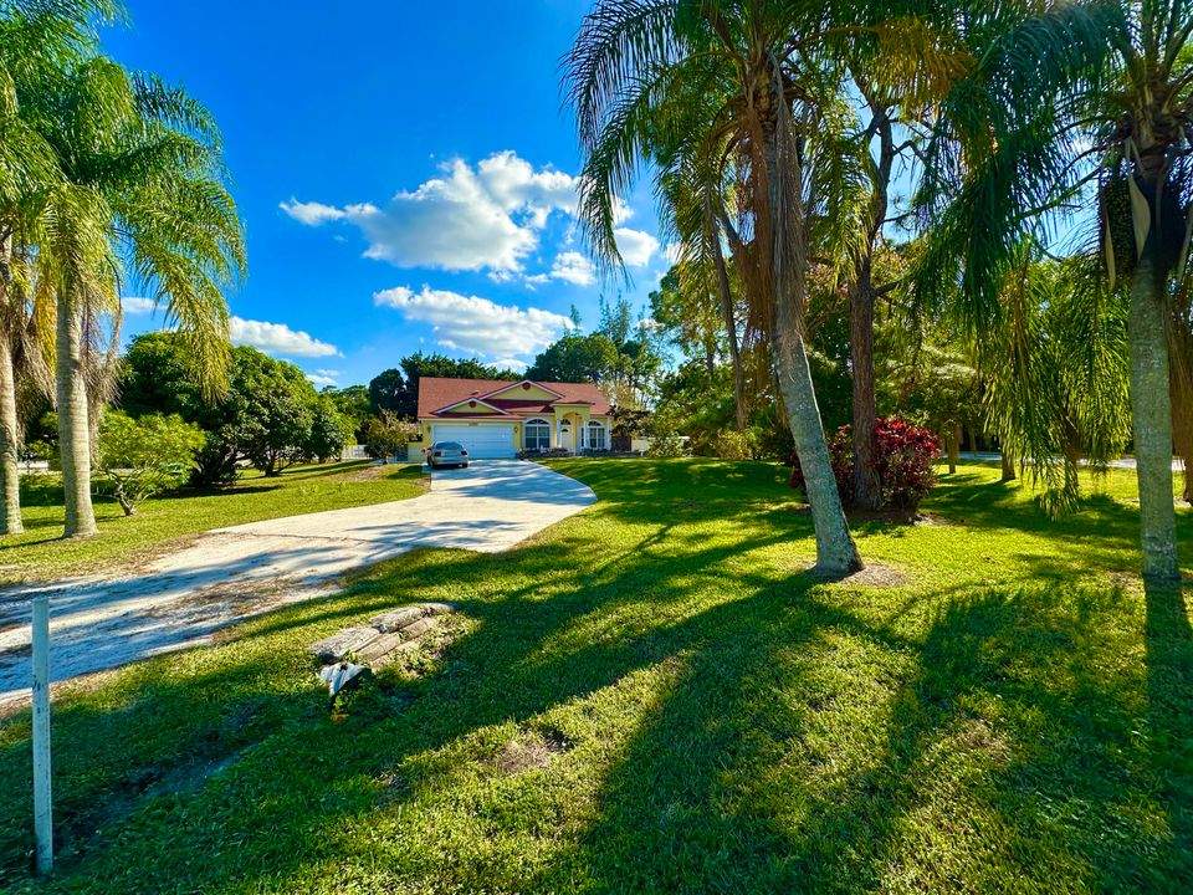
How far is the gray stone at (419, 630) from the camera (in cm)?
409.0
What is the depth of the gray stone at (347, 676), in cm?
318.4
